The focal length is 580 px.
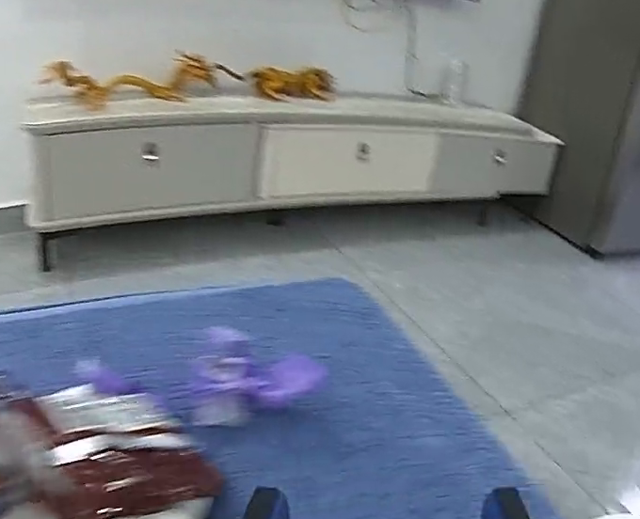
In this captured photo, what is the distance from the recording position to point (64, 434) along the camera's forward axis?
9.86 inches

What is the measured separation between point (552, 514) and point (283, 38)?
5.568 ft

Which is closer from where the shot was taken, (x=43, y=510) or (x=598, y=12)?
(x=43, y=510)

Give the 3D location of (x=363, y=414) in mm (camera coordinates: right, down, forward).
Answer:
(30, 110, 400)

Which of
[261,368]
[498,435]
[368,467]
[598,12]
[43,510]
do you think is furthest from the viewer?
[598,12]

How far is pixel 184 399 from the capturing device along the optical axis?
39.2 centimetres

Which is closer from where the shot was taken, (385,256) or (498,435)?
(498,435)

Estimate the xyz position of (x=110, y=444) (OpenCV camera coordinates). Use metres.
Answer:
(-0.103, 0.085, 0.256)

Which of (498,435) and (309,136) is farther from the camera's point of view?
(309,136)

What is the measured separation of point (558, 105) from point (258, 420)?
2.085 metres

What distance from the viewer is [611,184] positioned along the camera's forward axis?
1.901 metres

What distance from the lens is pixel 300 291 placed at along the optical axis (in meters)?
0.546

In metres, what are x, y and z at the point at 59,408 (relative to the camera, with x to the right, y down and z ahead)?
(-0.137, 0.072, 0.272)

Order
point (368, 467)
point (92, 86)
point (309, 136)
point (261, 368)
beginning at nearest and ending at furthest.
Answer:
point (368, 467) → point (261, 368) → point (92, 86) → point (309, 136)

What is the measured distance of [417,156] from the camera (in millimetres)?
1842

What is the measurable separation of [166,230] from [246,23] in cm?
68.4

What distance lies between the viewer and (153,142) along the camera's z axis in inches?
57.05

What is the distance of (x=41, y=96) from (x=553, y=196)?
1852mm

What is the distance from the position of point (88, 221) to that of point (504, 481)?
135.7 centimetres

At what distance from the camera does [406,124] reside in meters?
1.765

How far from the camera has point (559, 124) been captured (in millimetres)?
2094

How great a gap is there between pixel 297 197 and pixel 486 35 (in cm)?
103.6

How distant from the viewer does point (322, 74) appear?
1735 mm
